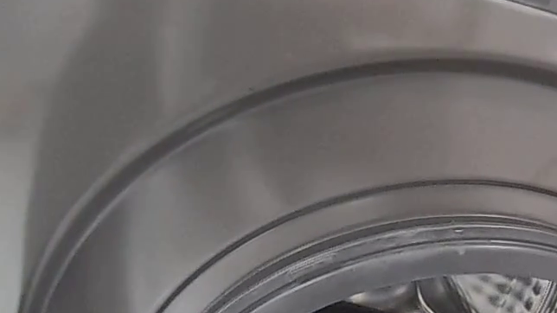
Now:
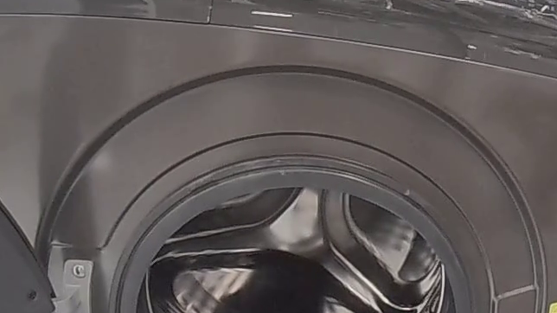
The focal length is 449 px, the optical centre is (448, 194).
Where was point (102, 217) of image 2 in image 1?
[135, 301]
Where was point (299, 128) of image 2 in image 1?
[497, 172]
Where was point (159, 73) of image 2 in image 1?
[249, 53]
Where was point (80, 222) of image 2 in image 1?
[93, 306]
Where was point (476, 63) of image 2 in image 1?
out of view
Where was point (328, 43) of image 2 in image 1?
out of view
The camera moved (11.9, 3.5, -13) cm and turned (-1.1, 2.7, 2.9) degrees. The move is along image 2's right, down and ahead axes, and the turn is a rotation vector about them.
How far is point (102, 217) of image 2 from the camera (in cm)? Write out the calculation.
Same point in image 1: (135, 301)
Lens distortion: too large to triangulate
Estimated depth ~ 28.5 cm
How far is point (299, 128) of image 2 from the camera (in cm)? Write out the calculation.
Same point in image 1: (497, 172)
Lens distortion: small
Without the rotation = (497, 172) rotated by (1.1, -2.7, -2.9) degrees = (474, 162)
Parallax in x = 474 - 299 = 175 px
Pixels from centre = 474 - 448 = 26 px
Depth = (focal length * move right - pixels from centre * move ahead) / parallax = (449 * 11.9 - 26 * (-13)) / 175 = (5343.1 - (-338)) / 175 = 5681.1 / 175 = 32.5 cm
